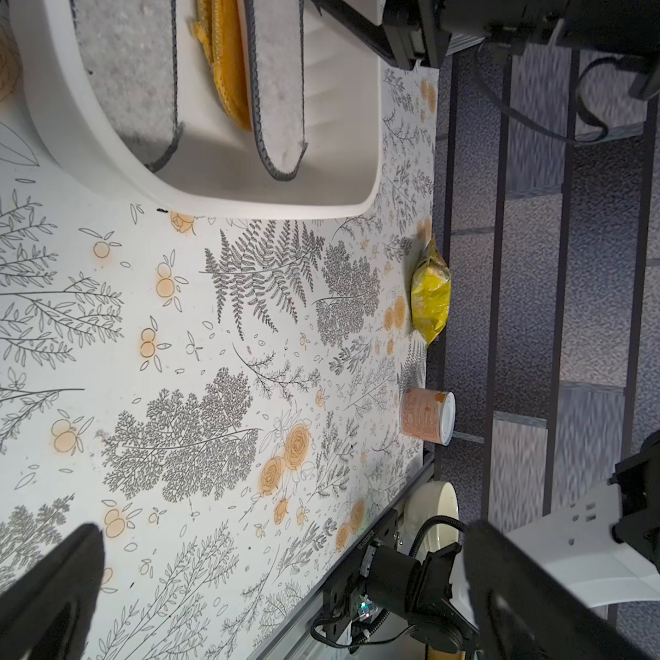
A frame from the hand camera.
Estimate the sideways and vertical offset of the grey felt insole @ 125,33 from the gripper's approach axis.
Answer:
Shift 7.1 cm left and 12.4 cm up.
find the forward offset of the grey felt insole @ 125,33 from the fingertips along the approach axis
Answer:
Around 14.7 cm forward.
